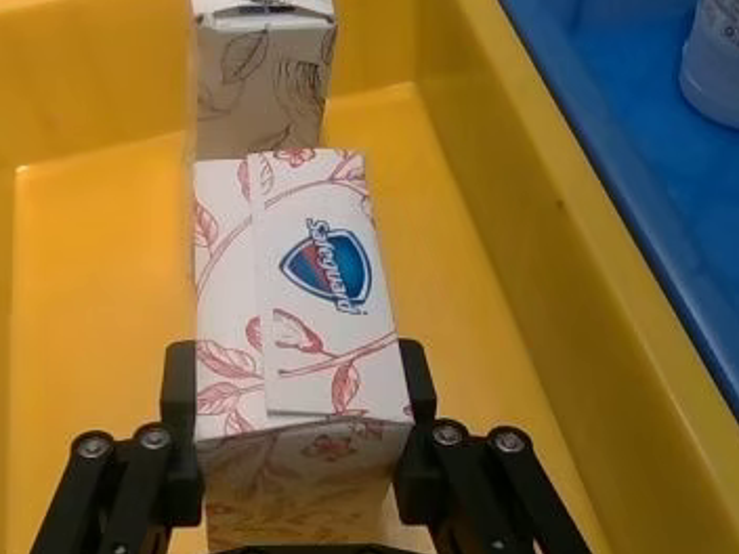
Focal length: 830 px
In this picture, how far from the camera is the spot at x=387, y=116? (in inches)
12.3 in from the camera.
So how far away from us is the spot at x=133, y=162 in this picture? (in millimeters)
302 mm or so.
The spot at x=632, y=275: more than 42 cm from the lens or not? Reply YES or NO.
NO
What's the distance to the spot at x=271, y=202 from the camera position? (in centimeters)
Somewhere near 16.1 cm.
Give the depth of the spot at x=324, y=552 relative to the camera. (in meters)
Roughly 0.114 m.
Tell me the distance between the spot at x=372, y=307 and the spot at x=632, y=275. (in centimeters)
Estimated: 6.9 cm.
